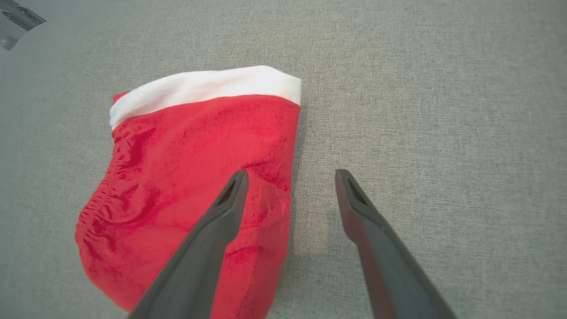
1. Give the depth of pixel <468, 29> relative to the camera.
about 0.186 meters
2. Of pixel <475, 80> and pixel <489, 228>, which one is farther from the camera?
pixel <475, 80>
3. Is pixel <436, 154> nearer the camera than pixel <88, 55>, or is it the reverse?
pixel <436, 154>
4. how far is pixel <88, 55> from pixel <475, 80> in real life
about 0.431 meters
